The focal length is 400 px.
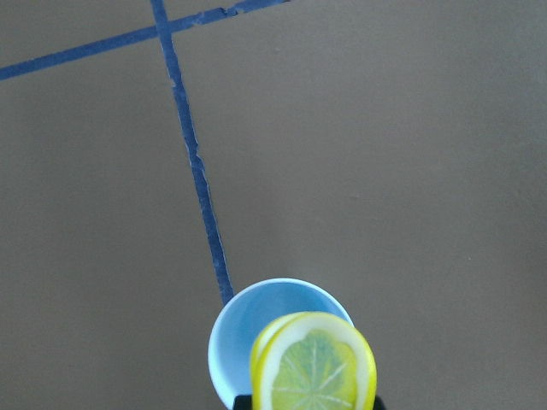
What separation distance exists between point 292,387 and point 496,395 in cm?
21.8

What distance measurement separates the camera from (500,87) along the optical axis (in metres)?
0.293

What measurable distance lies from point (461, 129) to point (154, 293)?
256 mm

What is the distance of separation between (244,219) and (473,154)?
0.174m

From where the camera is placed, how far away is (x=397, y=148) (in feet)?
0.958

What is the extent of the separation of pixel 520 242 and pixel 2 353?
387 mm

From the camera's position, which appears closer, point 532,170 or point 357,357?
point 357,357

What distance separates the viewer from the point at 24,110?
1.000 ft

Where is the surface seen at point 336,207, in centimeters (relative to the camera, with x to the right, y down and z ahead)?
(4.5, 0.3, 29.0)

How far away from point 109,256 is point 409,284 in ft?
0.723

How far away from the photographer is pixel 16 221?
298 mm

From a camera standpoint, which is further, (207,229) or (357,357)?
(207,229)

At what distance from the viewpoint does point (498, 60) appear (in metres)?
0.295

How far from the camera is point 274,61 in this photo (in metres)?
0.301

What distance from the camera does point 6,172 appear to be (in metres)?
0.301

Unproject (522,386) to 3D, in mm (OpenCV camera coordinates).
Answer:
(174, 128, 276)

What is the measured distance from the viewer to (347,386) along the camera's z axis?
0.134 m

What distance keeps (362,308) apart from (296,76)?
179 millimetres

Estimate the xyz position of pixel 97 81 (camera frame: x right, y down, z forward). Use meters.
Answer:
(-0.137, -0.094, 0.305)

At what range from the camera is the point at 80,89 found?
30.5cm

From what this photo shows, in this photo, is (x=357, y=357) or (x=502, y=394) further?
(x=502, y=394)
